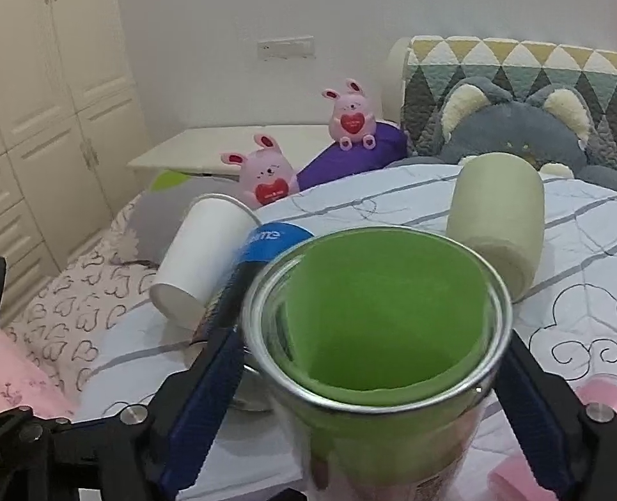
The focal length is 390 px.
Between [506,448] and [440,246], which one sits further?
[506,448]

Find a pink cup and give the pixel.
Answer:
(530,490)

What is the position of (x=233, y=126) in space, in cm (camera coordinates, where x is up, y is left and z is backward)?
(52.3, 32.9, -160.9)

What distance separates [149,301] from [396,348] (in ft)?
0.83

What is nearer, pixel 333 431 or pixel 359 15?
pixel 333 431

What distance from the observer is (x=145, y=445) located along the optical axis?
7.3 cm

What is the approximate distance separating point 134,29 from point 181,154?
78.7 cm

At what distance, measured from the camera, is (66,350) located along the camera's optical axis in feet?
2.98

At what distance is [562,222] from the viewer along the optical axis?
30.6cm

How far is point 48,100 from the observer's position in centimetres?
135.9

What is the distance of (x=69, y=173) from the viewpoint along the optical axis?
1546mm

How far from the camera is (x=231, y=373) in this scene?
0.11 metres

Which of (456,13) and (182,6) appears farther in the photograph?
(182,6)

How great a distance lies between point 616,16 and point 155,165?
160.3 cm

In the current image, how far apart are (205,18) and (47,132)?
838mm

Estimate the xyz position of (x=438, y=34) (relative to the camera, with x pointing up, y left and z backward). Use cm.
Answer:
(64.6, -36.9, -100.1)

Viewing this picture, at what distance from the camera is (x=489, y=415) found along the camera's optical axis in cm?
18.6

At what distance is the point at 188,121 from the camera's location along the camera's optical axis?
1721 mm
